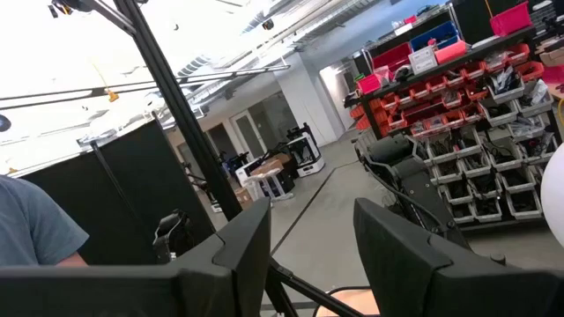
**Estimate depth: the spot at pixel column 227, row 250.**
0.06 m

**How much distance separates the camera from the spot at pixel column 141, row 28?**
0.57 m

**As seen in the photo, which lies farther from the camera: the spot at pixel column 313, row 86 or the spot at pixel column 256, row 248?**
The spot at pixel column 313, row 86

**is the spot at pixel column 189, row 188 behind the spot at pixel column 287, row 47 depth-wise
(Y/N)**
N

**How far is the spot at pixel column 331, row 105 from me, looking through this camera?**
6.16 m

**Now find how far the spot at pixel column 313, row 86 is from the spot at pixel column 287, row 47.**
0.96 m

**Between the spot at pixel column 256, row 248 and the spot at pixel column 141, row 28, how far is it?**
0.64 m

